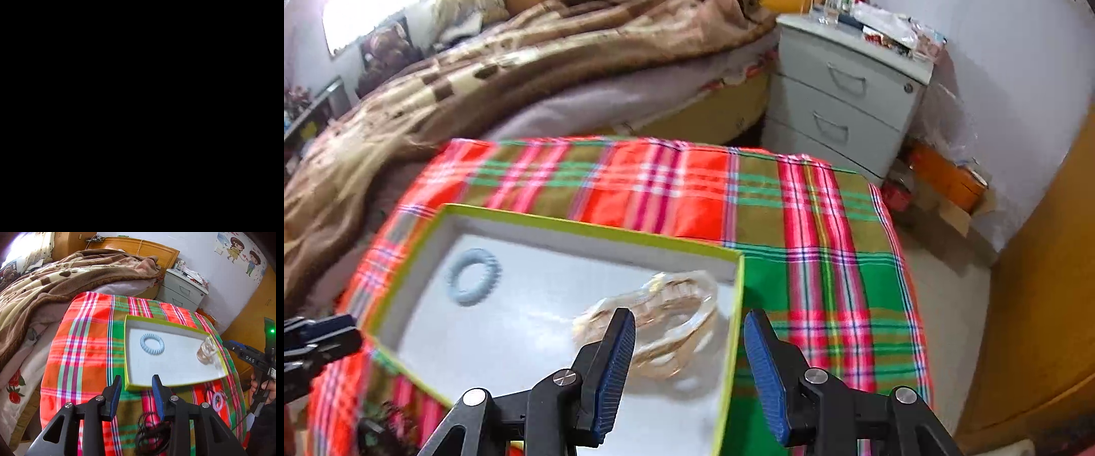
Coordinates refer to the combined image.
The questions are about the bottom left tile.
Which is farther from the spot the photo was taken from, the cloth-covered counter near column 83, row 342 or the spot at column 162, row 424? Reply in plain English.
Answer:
The cloth-covered counter near column 83, row 342 lies farther out.
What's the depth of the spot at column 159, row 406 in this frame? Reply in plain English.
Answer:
Looks like 7.6 cm.
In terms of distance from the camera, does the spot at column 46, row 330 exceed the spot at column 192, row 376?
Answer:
Yep
